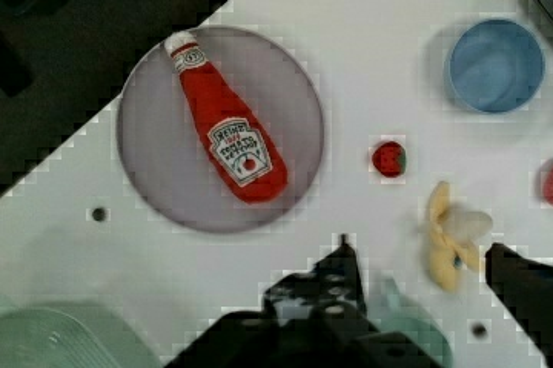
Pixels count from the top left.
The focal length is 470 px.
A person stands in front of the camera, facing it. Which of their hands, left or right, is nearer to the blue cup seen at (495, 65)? left
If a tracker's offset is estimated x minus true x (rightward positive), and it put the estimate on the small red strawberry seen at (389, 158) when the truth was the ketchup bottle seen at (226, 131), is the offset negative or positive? positive
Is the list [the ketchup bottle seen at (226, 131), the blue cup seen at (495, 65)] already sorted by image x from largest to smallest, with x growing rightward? no
